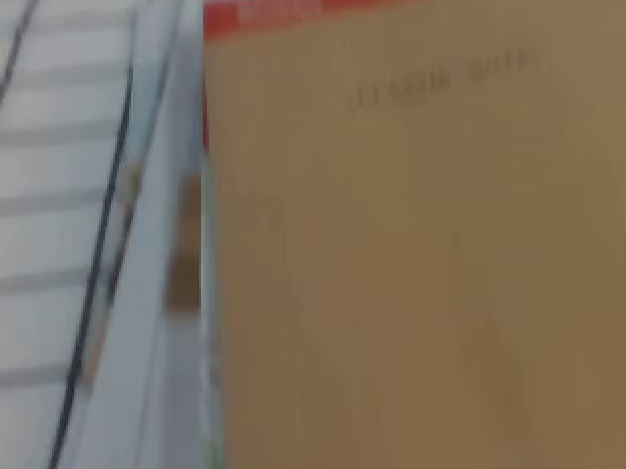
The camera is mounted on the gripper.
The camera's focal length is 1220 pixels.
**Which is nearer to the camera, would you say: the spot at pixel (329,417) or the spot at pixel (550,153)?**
the spot at pixel (329,417)

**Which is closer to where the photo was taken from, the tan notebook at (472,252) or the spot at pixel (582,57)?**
the tan notebook at (472,252)

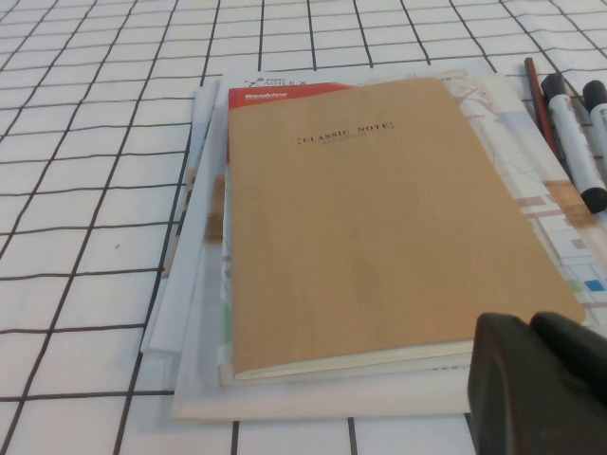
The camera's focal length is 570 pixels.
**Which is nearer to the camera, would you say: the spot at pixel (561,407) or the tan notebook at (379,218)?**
the spot at pixel (561,407)

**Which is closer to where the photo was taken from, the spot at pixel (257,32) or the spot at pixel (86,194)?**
the spot at pixel (86,194)

